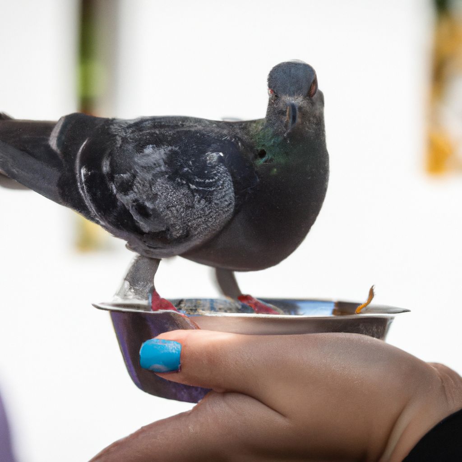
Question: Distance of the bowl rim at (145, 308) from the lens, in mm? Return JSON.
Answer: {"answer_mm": 449}

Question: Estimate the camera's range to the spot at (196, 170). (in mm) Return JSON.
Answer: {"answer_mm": 445}

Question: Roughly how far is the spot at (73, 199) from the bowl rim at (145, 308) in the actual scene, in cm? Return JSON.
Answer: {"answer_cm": 7.0}

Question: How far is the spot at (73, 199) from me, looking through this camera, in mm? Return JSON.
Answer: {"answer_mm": 460}

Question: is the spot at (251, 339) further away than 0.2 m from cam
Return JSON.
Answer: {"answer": true}

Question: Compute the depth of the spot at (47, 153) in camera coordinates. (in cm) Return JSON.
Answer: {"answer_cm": 46.9}

